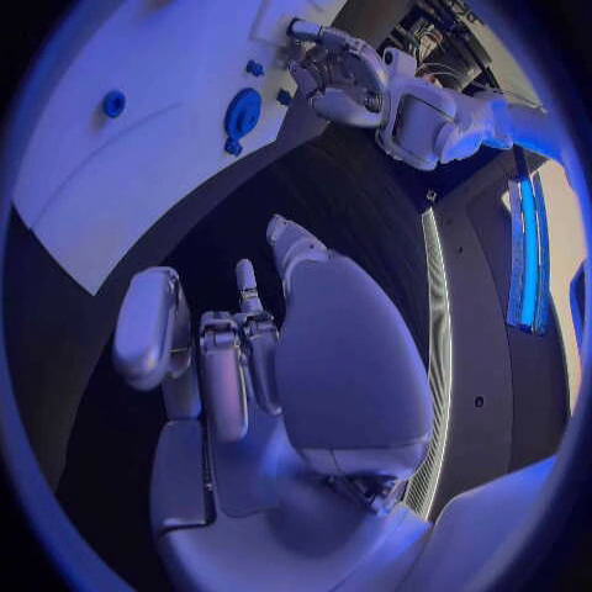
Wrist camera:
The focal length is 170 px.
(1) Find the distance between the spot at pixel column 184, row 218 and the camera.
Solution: around 22.8 centimeters
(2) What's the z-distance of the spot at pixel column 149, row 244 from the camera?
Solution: around 17.9 centimeters
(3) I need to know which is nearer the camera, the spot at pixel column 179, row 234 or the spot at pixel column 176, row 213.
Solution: the spot at pixel column 176, row 213
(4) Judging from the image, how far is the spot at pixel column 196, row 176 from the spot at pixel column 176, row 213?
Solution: around 5.7 centimeters
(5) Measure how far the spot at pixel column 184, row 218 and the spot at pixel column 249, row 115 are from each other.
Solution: around 16.3 centimeters
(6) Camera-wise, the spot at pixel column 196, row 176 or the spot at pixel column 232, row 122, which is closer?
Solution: the spot at pixel column 232, row 122
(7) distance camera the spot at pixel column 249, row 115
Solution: around 16.1 centimeters
